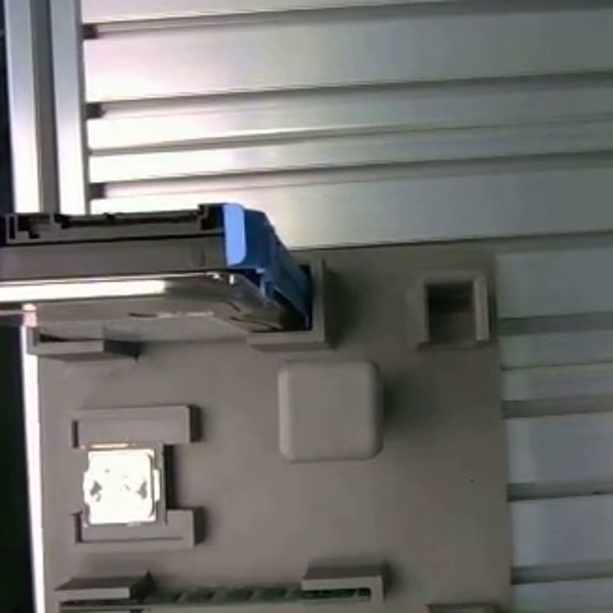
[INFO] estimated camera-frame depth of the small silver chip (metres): 0.332
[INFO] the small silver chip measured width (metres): 0.034
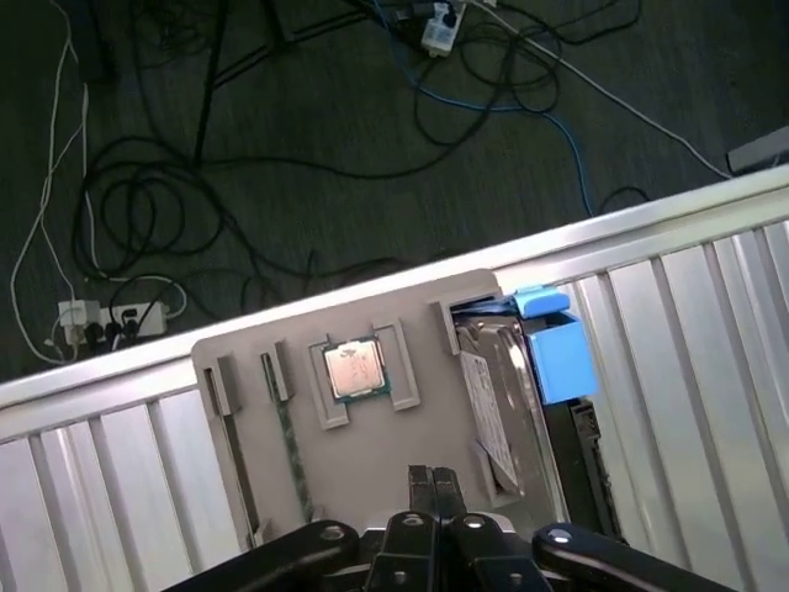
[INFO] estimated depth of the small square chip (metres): 0.307
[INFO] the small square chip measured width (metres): 0.034
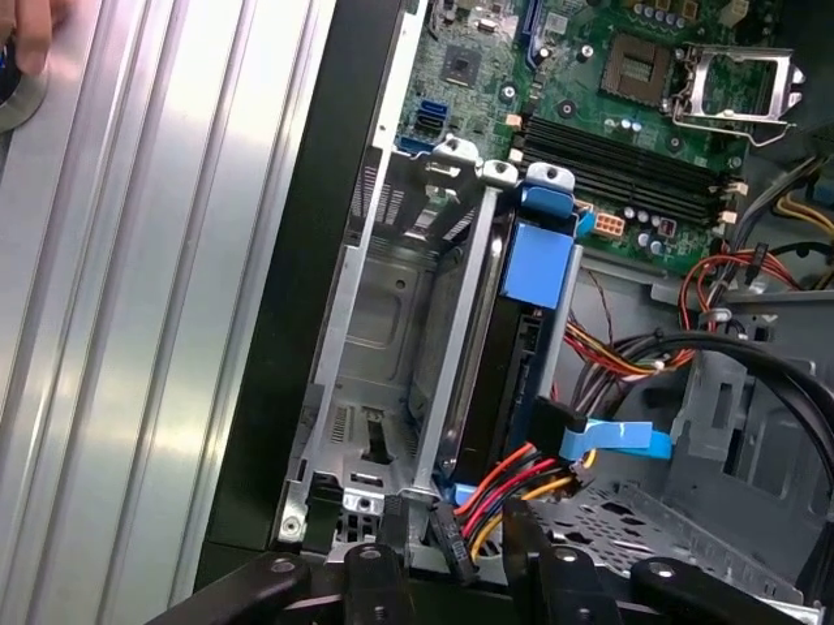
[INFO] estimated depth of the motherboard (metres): 0.325
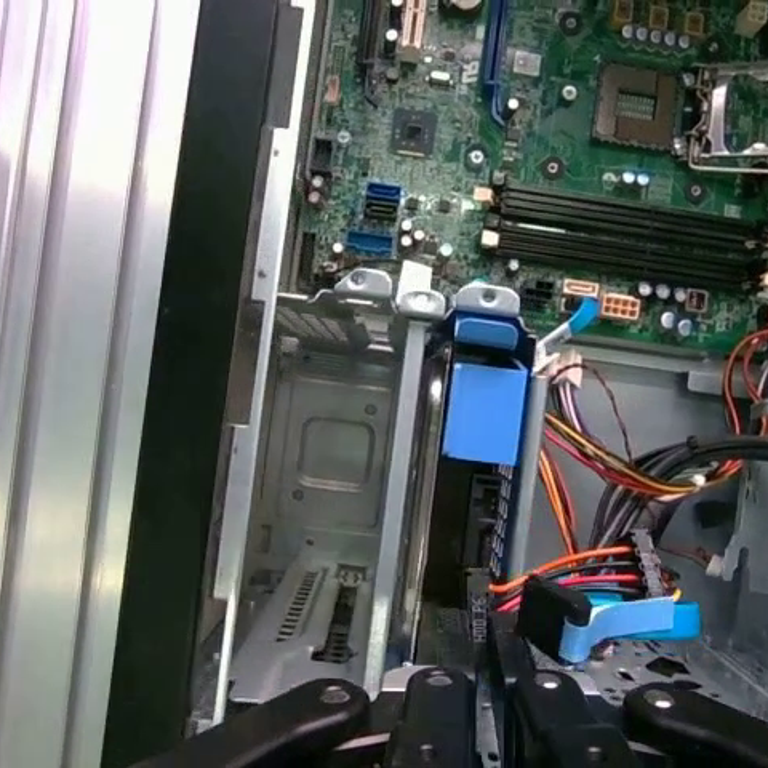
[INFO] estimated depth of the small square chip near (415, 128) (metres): 0.313
